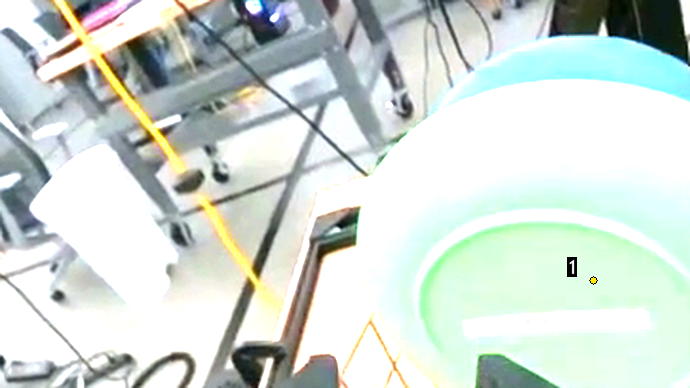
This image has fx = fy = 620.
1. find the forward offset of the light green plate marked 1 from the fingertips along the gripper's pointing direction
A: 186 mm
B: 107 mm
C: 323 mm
A: 186 mm
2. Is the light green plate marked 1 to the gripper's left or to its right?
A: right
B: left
A: right
